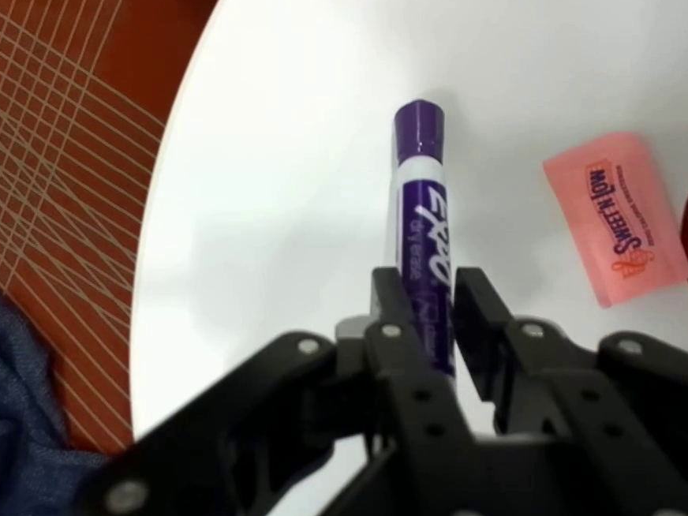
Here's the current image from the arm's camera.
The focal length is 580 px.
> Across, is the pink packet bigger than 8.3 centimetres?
No.
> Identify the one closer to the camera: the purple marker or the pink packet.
The purple marker.
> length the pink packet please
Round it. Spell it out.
Six centimetres.
